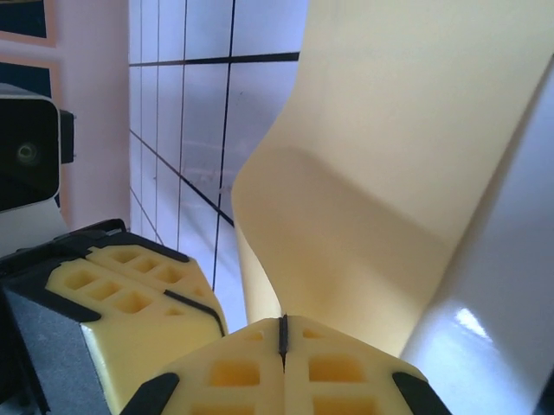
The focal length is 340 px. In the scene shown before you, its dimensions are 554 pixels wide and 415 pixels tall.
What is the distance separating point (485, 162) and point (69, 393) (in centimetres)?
14.2

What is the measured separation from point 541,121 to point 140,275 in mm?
128

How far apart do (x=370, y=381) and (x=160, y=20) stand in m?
0.397

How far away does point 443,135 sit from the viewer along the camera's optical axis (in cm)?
9.5

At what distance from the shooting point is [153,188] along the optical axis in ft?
1.424

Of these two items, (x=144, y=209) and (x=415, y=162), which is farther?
(x=144, y=209)

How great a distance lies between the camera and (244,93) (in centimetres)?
19.9

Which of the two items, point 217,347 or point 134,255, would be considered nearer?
point 217,347

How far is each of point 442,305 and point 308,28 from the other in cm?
11.9

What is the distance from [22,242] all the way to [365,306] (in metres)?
0.145

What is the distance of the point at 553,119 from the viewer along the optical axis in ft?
0.241

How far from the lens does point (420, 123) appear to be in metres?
0.101

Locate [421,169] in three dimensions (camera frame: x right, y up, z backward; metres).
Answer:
(0.044, 0.012, -0.102)

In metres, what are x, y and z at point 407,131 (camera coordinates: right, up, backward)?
(0.040, 0.025, -0.105)

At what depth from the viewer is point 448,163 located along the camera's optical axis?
95 millimetres

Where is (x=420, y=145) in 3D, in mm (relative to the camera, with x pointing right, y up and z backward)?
(43, 20, -102)

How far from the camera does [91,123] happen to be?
0.566 m

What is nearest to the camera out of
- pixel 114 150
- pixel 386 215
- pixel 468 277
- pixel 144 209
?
pixel 468 277

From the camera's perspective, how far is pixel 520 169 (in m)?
0.079

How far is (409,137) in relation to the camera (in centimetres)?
10.5

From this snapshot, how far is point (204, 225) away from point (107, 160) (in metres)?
0.413

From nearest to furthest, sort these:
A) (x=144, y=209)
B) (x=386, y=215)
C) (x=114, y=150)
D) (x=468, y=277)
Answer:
(x=468, y=277)
(x=386, y=215)
(x=144, y=209)
(x=114, y=150)

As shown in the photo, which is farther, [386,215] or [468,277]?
[386,215]
